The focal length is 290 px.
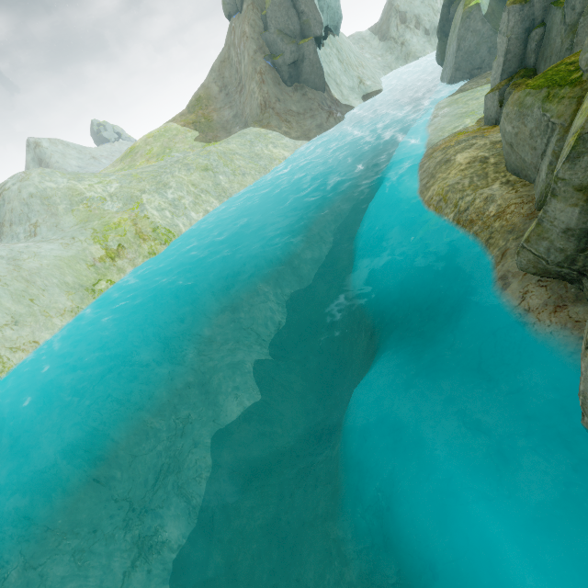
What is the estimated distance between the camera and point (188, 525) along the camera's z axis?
1323 centimetres

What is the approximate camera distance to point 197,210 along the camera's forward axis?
2455 centimetres

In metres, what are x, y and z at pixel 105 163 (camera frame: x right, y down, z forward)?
(-40.08, -27.60, 62.41)

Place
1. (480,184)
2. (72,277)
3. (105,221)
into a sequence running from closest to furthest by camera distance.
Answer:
(480,184) → (72,277) → (105,221)

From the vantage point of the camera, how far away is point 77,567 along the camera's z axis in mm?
11984

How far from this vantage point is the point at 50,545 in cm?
1231

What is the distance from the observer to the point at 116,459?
14.6 metres

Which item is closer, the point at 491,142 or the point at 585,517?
the point at 585,517

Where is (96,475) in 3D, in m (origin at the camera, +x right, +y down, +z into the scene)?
(-9.41, 8.63, 13.98)

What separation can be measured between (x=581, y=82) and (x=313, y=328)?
17.3m

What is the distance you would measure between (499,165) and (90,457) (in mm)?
21573

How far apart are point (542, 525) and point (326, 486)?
7144 mm

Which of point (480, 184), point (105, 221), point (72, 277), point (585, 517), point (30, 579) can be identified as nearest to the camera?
point (585, 517)

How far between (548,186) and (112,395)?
19.8 m

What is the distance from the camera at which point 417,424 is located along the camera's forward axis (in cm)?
771

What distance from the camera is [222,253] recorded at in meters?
22.6

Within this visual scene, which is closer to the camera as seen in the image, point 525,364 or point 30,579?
point 525,364

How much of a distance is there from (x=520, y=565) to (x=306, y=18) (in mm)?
43632

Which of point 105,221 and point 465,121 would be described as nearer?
point 465,121

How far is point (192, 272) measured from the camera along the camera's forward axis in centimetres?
2142

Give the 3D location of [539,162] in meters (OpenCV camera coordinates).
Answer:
(7.09, -3.80, 8.48)

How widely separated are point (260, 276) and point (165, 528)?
1496 cm

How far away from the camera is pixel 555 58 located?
1159 cm
